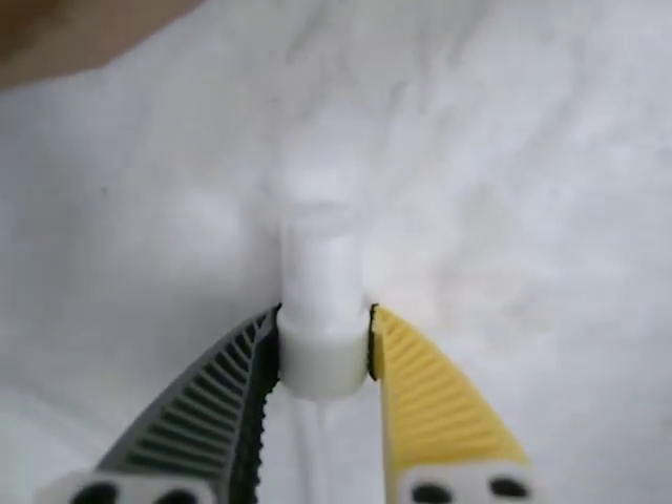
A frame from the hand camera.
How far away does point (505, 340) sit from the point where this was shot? 5.0 inches
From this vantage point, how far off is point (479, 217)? 4.4 inches
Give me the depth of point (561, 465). 5.8 inches
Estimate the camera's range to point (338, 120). 4.1 inches
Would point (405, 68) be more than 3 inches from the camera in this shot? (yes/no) yes
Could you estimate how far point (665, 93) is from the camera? 4.0 inches
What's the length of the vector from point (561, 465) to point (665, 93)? 4.3 inches
